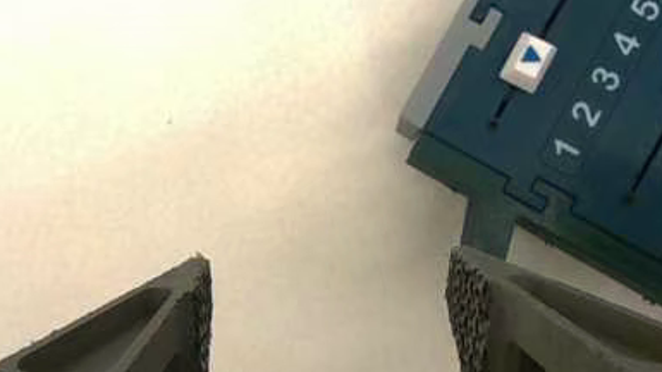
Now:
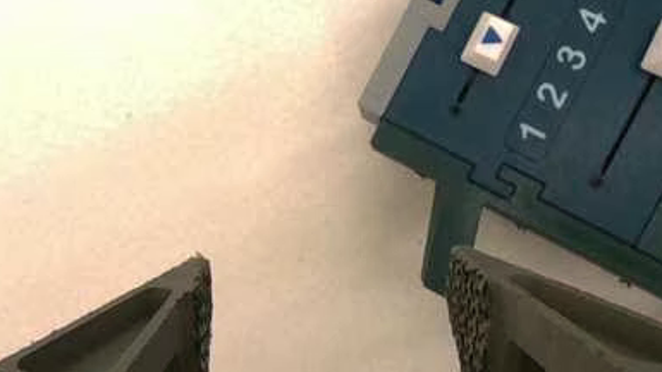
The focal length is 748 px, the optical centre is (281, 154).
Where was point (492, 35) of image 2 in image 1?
[531, 54]
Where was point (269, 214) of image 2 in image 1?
[301, 222]
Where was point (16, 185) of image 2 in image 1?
[57, 185]
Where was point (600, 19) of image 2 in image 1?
[634, 43]
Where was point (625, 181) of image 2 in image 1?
[654, 198]
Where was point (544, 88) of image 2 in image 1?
[578, 107]
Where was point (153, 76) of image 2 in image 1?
[195, 85]
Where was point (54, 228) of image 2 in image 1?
[92, 228]
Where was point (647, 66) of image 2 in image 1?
out of view
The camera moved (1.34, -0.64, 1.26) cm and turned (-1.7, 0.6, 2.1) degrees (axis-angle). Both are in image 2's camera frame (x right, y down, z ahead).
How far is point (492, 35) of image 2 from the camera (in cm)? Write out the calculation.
Match in image 1: (531, 54)
Lens distortion: small
With the camera's turn undone = (531, 54) rotated by (1.7, -0.6, -2.1) degrees = (519, 23)
Parallax in x = 519 - 492 = 27 px
Pixels from centre = 519 - 281 = 238 px
Depth = (focal length · move right - pixels from centre · move ahead) / parallax = (748 · 1.34 - 238 · 1.26) / 27 = (1002.32 - 299.88) / 27 = 702.44 / 27 = 26.0 cm
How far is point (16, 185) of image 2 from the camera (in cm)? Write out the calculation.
Match in image 1: (57, 185)
Lens distortion: small
With the camera's turn undone = (57, 185) rotated by (1.7, -0.6, -2.1) degrees = (50, 171)
Parallax in x = 50 - 16 = 34 px
Pixels from centre = 50 - 281 = -231 px
Depth = (focal length · move right - pixels from centre · move ahead) / parallax = (748 · 1.34 - (-231) · 1.26) / 34 = (1002.32 - (-291.06)) / 34 = 1293.38 / 34 = 38.0 cm
